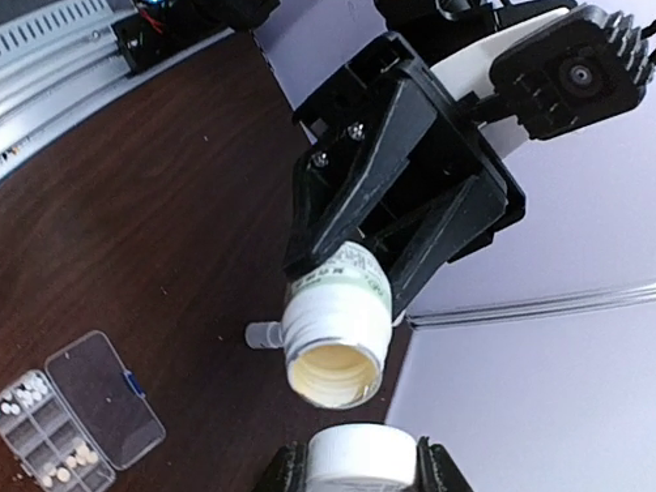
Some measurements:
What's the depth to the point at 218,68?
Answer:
about 56.5 cm
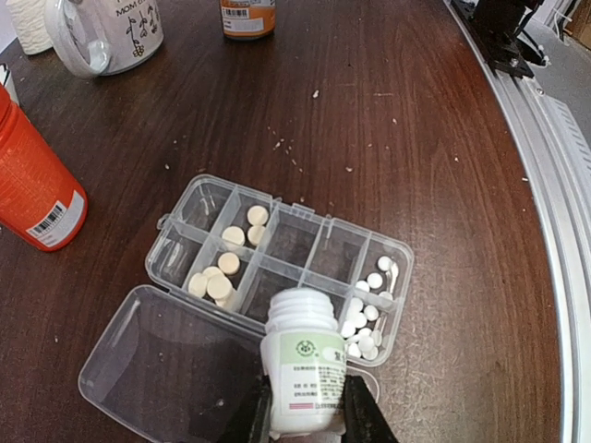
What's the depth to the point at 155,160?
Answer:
about 19.1 cm
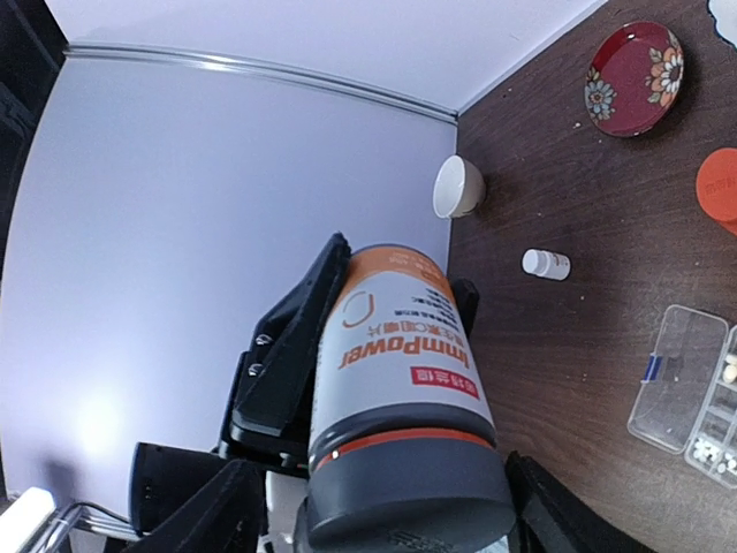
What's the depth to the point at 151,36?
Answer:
about 62.0 cm
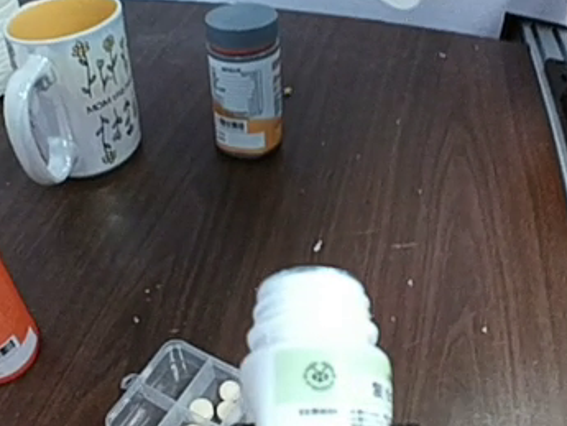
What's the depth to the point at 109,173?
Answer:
about 41.3 cm
